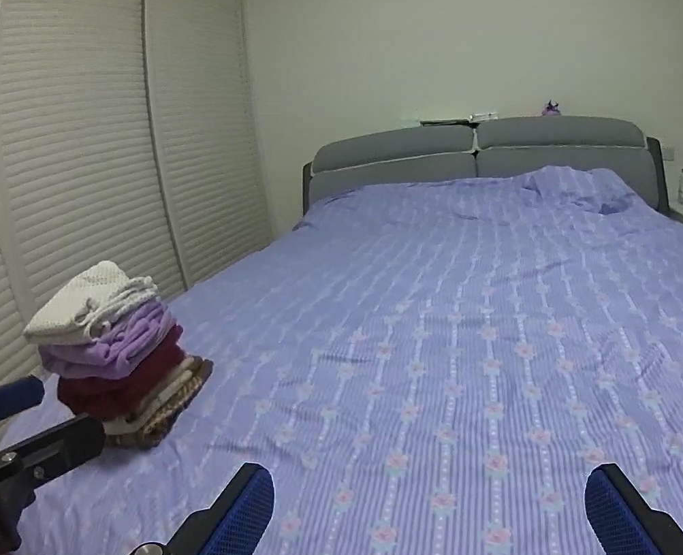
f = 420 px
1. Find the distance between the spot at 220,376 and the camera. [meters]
0.658
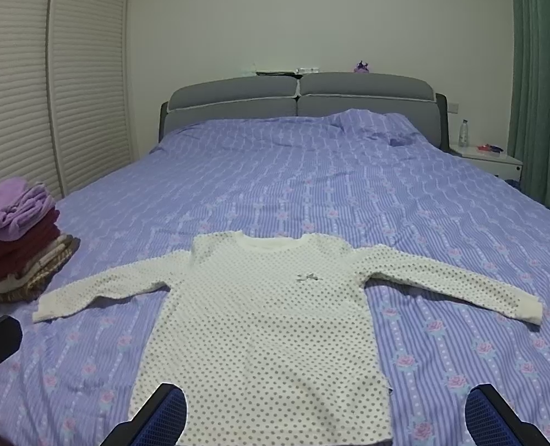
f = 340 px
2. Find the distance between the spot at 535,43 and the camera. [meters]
1.427
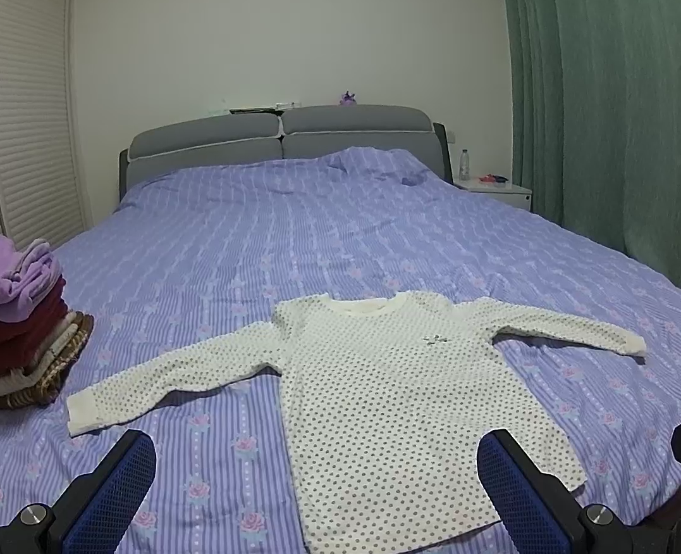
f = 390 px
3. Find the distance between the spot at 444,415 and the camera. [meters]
0.376
